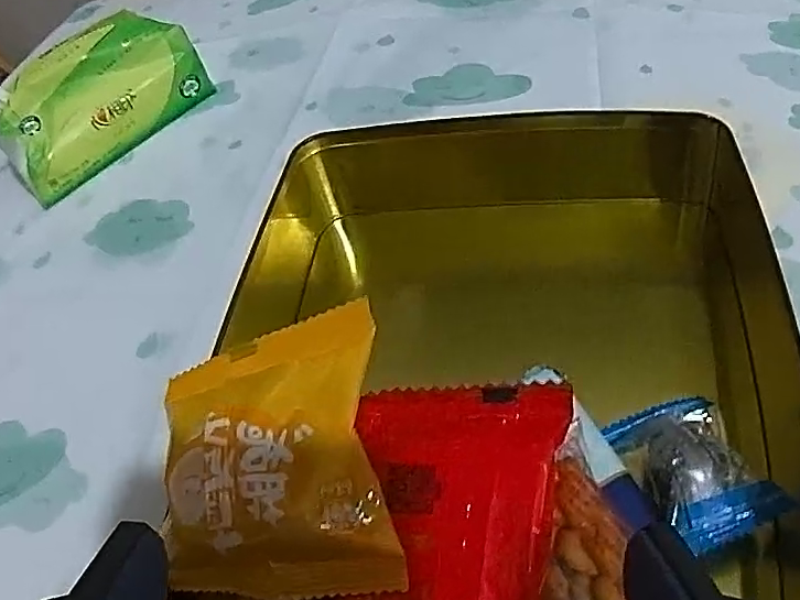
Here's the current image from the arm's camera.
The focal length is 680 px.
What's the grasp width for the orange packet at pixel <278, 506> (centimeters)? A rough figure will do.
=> Around 5cm, I'd say.
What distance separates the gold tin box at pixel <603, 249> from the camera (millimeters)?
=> It's roughly 269mm from the lens.
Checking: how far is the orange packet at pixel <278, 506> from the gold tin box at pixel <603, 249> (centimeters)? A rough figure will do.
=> roughly 18cm
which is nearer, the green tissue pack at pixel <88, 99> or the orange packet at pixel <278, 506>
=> the orange packet
